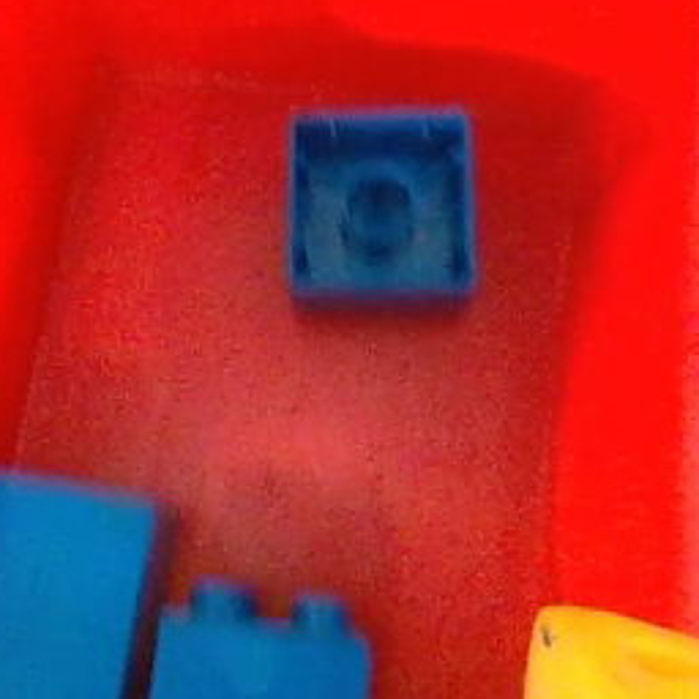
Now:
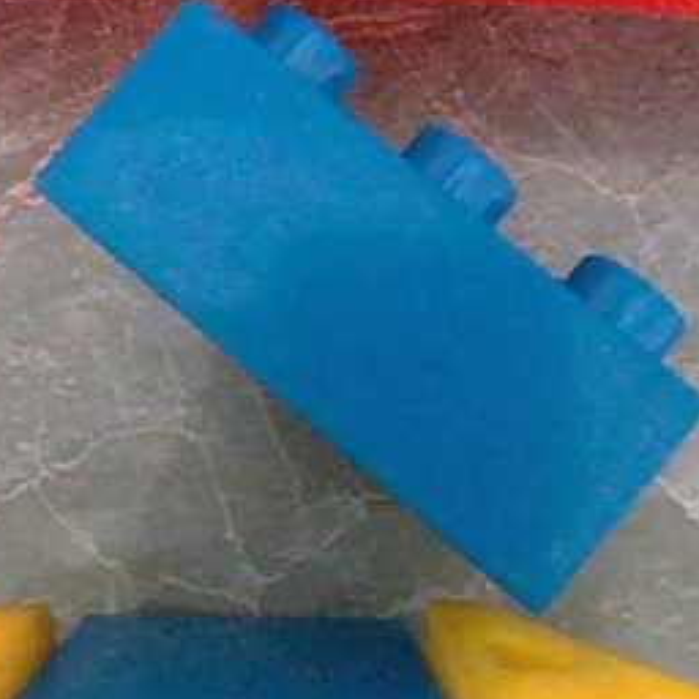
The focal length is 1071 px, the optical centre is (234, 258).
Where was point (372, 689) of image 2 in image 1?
moved
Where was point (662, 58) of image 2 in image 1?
out of view
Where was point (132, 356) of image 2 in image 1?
out of view
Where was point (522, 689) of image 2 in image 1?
on the gripper
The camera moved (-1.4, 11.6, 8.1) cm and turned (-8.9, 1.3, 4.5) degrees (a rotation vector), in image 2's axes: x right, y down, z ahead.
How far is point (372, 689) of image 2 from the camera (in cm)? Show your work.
Match in image 1: it moved, so can't triangulate
Depth ≈ 8.1 cm
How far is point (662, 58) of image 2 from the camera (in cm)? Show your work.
Match in image 1: out of view, so can't triangulate
Depth ≈ 10.7 cm
